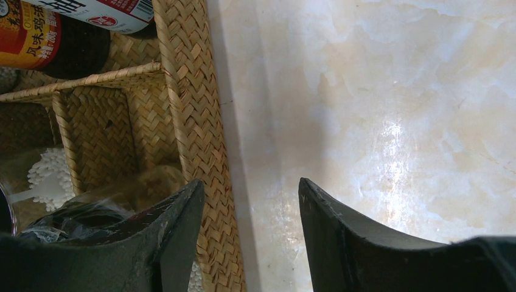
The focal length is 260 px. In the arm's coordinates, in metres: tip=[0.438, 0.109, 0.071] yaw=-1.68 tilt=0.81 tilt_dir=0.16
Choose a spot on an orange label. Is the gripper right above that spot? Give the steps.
Orange label: pixel (29, 22)
Going straight down, the gripper lands at: (270, 168)
Error right in the image ≈ -0.128 m
Error up in the image ≈ 0.092 m
Image right, in the arm's axes = (cos(yaw), sin(yaw)) = (cos(-1.68), sin(-1.68)) = (-0.109, -0.994)
Image up, in the arm's axes = (-sin(yaw), cos(yaw)) = (0.994, -0.109)
Move = error right × image right + error up × image up = -0.128 × (-0.109, -0.994) + 0.092 × (0.994, -0.109) = (0.105, 0.117) m
Goal = tip + move = (0.438, 0.109) + (0.105, 0.117) = (0.543, 0.226) m
Distance to move = √(0.105² + 0.117²) = 0.157 m
Lined up (within 0.02 m)? 0.157 ≥ 0.02, so no
